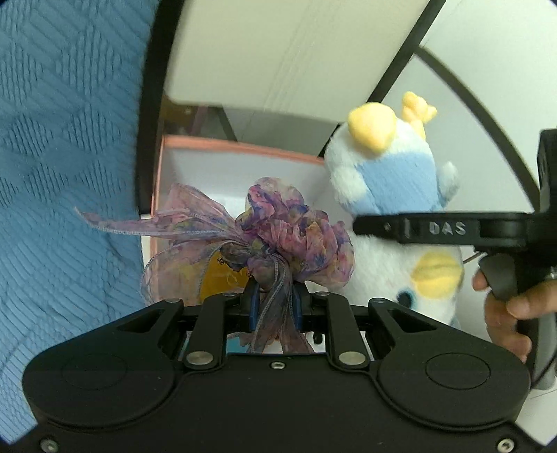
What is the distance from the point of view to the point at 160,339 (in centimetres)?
6.6

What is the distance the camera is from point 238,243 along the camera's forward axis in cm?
13.6

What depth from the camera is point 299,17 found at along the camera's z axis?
217mm

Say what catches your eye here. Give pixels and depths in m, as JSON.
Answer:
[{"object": "pink-rimmed white box", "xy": [244, 148], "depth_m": 0.350}, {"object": "plush", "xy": [393, 181], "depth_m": 0.154}, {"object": "blue quilted cushion", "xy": [63, 174], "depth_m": 0.269}]

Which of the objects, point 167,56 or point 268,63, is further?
point 268,63

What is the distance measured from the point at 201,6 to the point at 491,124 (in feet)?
1.39

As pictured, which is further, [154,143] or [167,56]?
[154,143]

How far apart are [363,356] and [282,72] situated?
302mm

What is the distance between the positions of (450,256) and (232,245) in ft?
0.45

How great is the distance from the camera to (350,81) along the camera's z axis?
311mm

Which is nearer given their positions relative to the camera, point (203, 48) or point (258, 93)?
point (203, 48)

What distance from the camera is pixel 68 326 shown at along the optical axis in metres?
0.22

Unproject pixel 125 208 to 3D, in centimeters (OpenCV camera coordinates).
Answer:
(-22.6, -2.3, 33.3)

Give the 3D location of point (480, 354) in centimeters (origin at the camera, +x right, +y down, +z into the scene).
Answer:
(5.6, 3.6, 5.0)

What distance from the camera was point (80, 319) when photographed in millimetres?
231

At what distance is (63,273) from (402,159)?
38.5 cm

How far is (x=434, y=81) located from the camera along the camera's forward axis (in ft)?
1.17

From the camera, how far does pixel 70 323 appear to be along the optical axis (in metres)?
0.22
